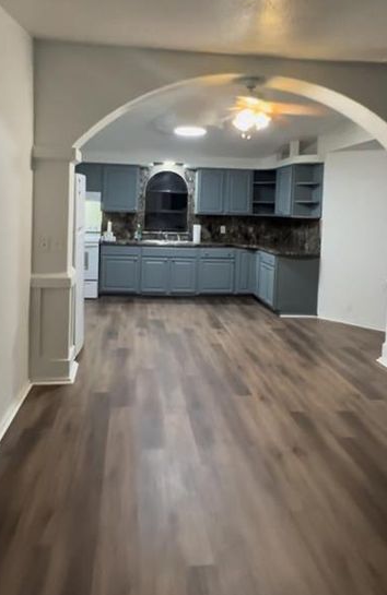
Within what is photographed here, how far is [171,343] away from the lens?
5.40 metres

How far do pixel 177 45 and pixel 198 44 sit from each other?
15 centimetres

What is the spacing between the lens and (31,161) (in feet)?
12.1

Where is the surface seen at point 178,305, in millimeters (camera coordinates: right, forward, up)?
(-222, 7681, -111)

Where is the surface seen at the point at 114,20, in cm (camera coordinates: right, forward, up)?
(-48, 309, 167)

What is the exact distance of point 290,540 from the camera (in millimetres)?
2189

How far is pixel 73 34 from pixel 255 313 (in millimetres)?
4558

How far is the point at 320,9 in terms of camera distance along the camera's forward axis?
112 inches

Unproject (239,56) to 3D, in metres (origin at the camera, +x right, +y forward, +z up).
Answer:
(0.34, 3.76, 1.75)

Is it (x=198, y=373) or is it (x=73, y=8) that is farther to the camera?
(x=198, y=373)

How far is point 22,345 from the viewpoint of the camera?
12.0 ft

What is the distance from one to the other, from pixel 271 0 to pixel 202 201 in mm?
5710

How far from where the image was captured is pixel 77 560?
199 centimetres

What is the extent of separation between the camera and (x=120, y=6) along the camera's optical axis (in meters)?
2.86

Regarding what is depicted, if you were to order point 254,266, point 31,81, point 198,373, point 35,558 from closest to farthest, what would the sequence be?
point 35,558
point 31,81
point 198,373
point 254,266

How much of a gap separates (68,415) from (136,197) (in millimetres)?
5415

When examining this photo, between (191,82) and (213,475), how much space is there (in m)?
2.76

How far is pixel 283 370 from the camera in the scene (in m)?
4.61

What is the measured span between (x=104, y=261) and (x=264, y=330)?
115 inches

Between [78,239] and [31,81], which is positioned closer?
[31,81]

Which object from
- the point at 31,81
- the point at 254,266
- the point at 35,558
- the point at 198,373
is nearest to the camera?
the point at 35,558

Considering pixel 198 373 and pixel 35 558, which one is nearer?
pixel 35 558

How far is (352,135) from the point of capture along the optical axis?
6149 mm
